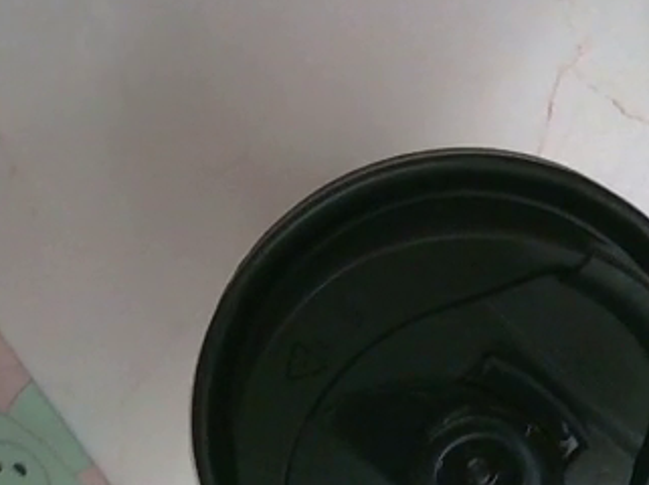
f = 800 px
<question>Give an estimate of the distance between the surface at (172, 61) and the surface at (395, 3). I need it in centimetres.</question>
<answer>6.3 centimetres</answer>
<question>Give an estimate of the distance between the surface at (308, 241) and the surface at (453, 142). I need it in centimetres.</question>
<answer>11.6 centimetres</answer>
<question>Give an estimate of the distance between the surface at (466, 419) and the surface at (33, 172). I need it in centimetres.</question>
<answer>16.6 centimetres</answer>
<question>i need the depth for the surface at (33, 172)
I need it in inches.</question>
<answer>9.2 inches</answer>
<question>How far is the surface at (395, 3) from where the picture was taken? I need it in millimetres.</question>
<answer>222 millimetres</answer>
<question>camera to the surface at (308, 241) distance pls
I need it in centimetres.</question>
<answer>12.1 centimetres</answer>
